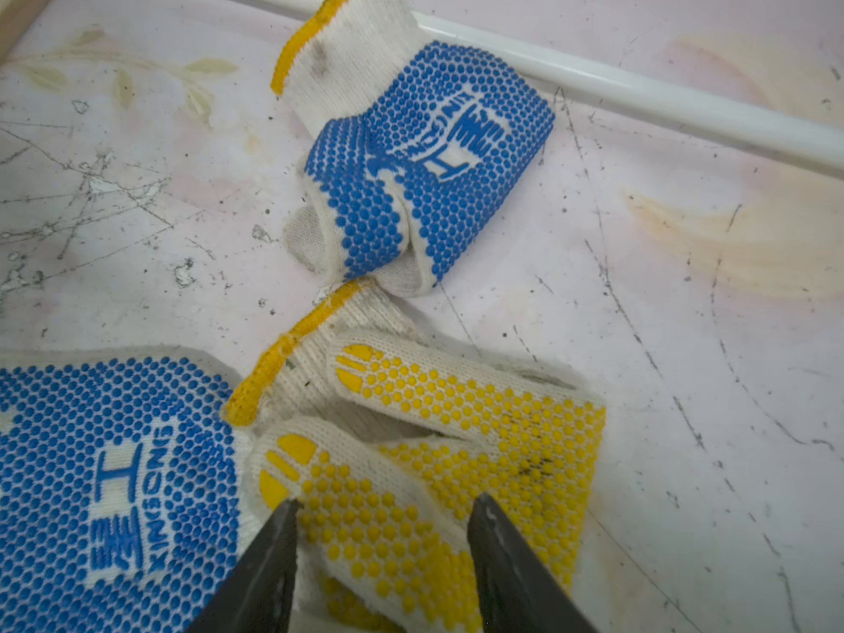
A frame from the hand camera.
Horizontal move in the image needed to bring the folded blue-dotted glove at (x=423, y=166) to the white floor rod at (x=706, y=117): right.
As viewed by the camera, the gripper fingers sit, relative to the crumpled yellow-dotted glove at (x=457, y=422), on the left.
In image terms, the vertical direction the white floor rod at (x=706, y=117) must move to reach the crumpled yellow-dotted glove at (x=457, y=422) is down.
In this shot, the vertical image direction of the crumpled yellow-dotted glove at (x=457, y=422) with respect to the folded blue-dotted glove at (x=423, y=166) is down.
